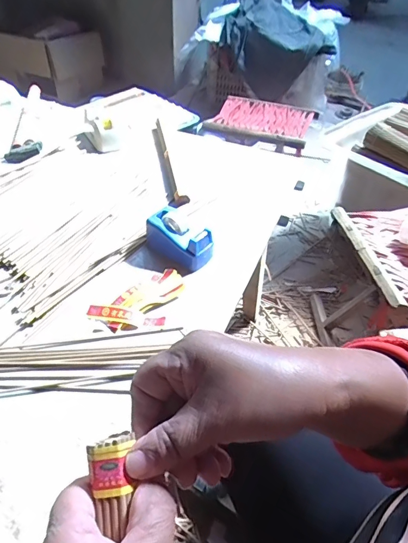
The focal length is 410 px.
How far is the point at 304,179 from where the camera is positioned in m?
1.485

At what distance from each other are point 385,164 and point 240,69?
1107mm

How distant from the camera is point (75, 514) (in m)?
0.191

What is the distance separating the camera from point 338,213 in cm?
91.3

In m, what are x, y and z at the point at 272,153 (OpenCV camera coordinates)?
(0.220, -0.378, 1.323)

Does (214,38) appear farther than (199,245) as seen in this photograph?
Yes

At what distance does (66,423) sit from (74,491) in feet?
0.792

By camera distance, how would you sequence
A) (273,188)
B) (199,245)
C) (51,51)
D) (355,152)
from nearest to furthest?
(199,245) < (355,152) < (273,188) < (51,51)

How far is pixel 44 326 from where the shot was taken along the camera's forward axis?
1.689 ft

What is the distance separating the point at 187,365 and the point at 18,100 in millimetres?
967

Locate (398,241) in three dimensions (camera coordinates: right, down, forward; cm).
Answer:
(40.2, -6.2, 85.6)

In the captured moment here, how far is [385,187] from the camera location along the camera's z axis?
3.578ft

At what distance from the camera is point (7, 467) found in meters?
0.397

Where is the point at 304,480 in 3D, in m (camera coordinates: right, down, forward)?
(0.100, 0.208, 0.412)

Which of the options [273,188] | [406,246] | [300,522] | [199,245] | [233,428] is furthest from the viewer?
[273,188]

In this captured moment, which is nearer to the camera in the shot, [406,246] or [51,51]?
[406,246]

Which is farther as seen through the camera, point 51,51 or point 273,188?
point 51,51

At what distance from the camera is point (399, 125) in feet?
3.764

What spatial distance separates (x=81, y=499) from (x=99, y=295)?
1.203 ft

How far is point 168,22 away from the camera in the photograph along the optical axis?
1973mm

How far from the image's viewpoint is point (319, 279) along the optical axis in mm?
1185

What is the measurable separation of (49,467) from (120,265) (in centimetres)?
28.7

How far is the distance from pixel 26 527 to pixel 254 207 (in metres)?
1.353
